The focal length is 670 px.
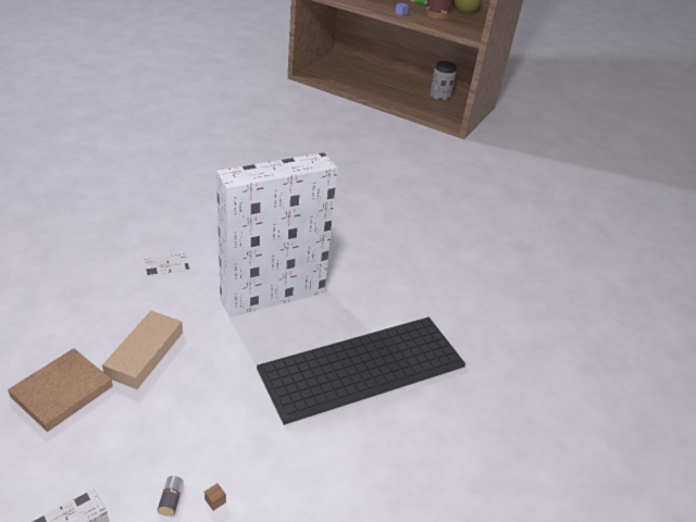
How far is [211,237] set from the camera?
1459 mm

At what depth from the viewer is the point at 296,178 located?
114.3 cm

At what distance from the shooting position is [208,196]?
1.579 metres

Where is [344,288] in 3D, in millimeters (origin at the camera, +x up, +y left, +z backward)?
(-57, 8, -1374)

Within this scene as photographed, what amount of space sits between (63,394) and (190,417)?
0.209 m

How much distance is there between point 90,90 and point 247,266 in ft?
3.420

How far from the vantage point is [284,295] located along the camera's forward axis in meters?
1.307

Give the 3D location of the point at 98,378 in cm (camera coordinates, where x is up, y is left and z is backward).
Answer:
(-19.7, 41.7, -110.6)

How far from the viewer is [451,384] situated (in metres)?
1.205

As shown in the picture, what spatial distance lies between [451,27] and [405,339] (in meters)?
0.966

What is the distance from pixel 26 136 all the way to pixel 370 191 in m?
0.900

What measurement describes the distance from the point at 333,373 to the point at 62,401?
0.449m

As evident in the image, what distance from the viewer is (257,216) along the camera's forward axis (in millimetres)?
1155

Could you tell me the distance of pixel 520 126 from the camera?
2.010 m

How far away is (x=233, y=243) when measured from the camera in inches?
45.94

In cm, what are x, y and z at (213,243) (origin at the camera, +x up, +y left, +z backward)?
(3.9, 29.2, -144.6)

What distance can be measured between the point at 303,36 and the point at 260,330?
1157 millimetres

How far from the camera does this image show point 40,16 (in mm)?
2316
